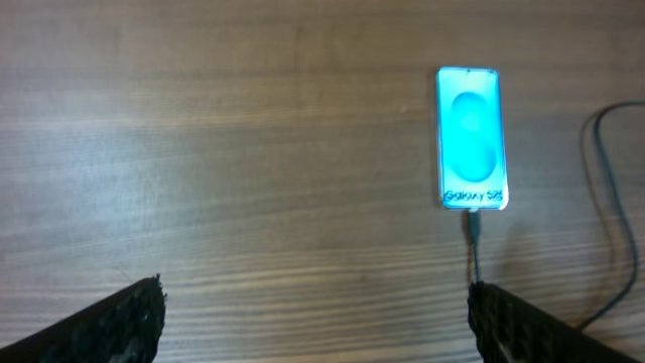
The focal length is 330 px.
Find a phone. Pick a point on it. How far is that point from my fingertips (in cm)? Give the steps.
Where the fingertips would meet: pixel (319, 298), depth: about 9.5 cm
Phone: pixel (474, 186), depth: about 32.6 cm
Ahead = object depth - fingertip depth = 32.6 - 9.5 = 23.1 cm
Right of the fingertips: about 15.3 cm
Down from the fingertips: about -3.1 cm
Straight-line distance = sqrt(ahead^2 + right^2 + down^2) = sqrt(23.1^2 + 15.3^2 + (-3.1)^2) = 27.9 cm
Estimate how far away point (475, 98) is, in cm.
33.6
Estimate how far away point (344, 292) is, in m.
0.305
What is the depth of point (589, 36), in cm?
37.7
